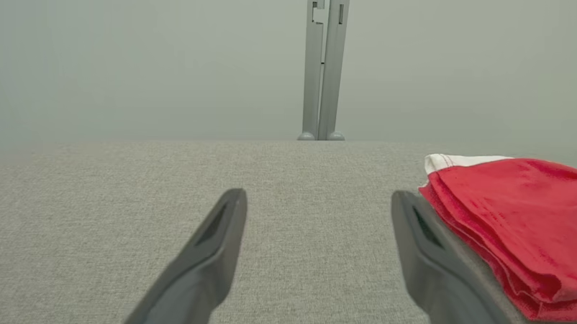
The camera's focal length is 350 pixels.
what's the real distance the spot at pixel column 83, row 38 to the spot at pixel column 536, row 133
Answer: 101.3cm.
what's the real distance the spot at pixel column 440, row 281 to the spot at pixel column 489, row 37
Answer: 79.7cm.
what's the real distance the spot at pixel column 381, row 253 to the spot at pixel column 63, row 246
Answer: 24.1cm.
Camera distance of the spot at pixel column 83, row 38?
Answer: 66.9cm.
Give me the range from the camera to the spot at pixel column 489, row 37.
Answer: 71.4cm.
Would the spot at pixel column 536, row 133 be more than 40cm from the camera in this shot?
Answer: Yes.
which is nearer, the spot at pixel column 381, row 253 or the spot at pixel column 440, row 281
Answer: The spot at pixel column 440, row 281.
Need depth of the spot at pixel column 63, row 246 from the camera.
Answer: 26.8cm.
